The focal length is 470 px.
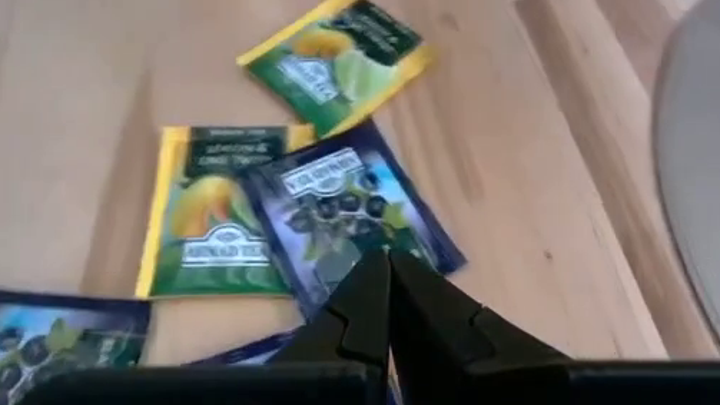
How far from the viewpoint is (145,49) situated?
0.228 metres

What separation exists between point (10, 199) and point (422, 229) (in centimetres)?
17.1

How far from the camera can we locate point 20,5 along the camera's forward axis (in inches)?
9.38

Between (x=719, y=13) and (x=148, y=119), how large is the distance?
0.296m

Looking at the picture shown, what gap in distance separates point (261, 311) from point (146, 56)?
0.142 m

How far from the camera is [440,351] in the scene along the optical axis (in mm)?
68

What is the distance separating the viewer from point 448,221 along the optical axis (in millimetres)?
192

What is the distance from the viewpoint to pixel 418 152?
20.6cm

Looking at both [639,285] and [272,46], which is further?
[272,46]

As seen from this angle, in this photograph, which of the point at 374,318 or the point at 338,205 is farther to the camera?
the point at 338,205

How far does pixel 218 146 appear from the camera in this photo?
0.199m

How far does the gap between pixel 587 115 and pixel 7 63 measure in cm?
28.0

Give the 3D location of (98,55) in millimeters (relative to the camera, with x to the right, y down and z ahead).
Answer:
(-130, -73, 225)

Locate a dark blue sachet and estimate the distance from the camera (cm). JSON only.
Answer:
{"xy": [348, 215], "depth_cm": 18.5}

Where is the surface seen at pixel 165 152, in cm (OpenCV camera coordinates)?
(-8.3, -2.1, 19.7)

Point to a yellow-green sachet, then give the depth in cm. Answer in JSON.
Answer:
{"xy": [215, 212], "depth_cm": 18.4}

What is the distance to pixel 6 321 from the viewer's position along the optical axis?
0.540 ft

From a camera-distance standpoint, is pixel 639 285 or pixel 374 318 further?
pixel 639 285

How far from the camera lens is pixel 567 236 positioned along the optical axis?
0.626 feet
